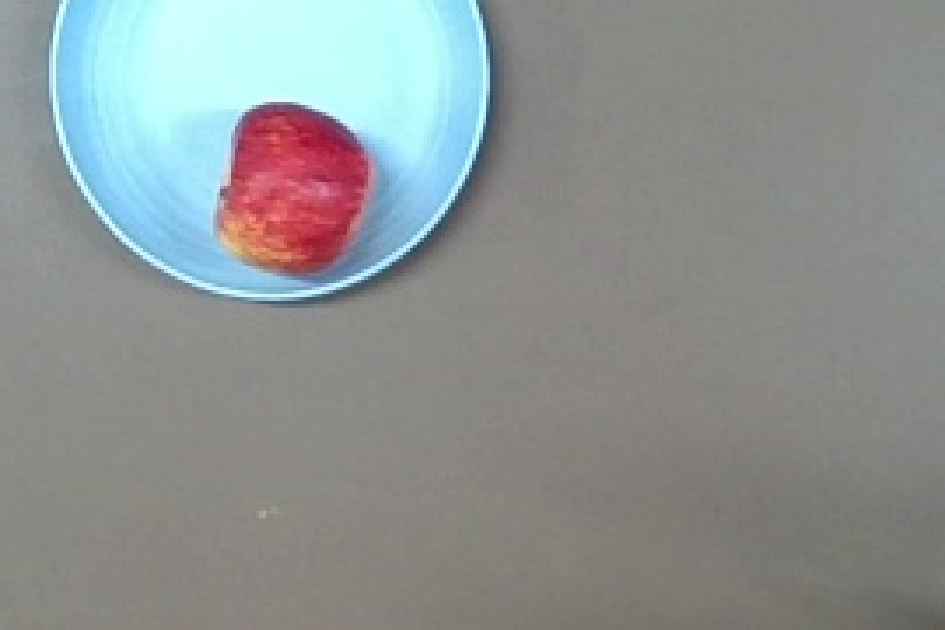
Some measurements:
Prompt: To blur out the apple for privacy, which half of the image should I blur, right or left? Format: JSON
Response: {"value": "left"}

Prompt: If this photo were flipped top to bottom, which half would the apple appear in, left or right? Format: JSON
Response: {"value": "left"}

